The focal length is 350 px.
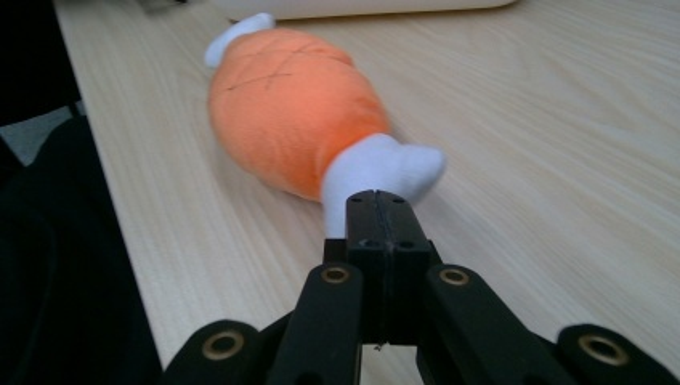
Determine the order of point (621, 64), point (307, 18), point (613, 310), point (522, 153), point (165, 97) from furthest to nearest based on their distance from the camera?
point (307, 18), point (165, 97), point (621, 64), point (522, 153), point (613, 310)

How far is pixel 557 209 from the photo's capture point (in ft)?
0.507

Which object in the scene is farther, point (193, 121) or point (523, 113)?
point (193, 121)

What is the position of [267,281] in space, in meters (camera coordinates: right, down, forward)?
(-0.032, 0.039, 0.155)

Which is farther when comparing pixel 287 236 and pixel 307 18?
pixel 307 18

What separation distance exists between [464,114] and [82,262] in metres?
0.301

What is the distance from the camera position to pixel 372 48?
241mm

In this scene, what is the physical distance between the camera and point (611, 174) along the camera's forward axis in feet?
0.526

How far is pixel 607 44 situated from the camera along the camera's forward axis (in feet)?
0.690

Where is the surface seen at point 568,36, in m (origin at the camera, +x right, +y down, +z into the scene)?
(0.146, -0.100, 0.219)

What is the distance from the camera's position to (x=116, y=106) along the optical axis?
0.245m

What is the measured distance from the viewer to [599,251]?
0.464ft

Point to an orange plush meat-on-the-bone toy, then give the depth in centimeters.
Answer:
(289,113), 14.0 centimeters

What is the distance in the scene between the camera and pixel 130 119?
23.4 centimetres

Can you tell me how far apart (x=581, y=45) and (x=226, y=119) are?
215 millimetres

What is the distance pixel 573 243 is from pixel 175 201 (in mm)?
193

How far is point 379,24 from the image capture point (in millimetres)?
256

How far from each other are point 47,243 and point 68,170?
0.269 ft
